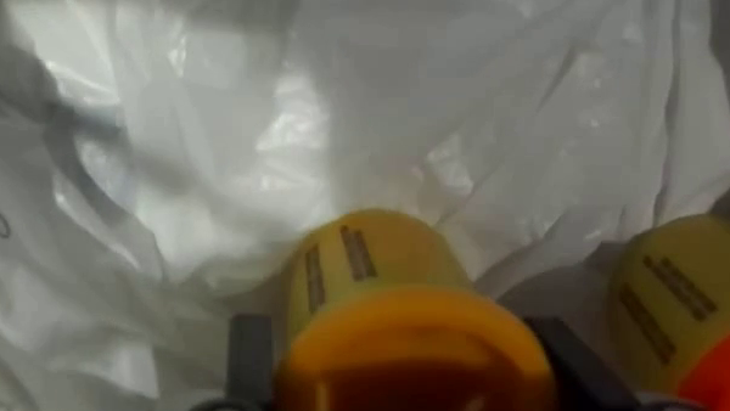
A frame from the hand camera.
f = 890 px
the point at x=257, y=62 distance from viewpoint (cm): 16.6
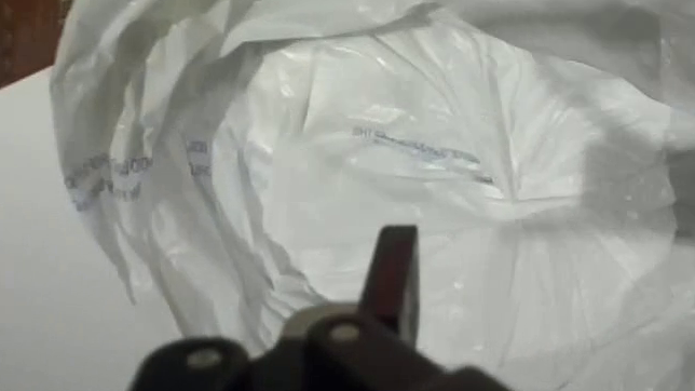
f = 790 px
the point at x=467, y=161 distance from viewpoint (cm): 36.5
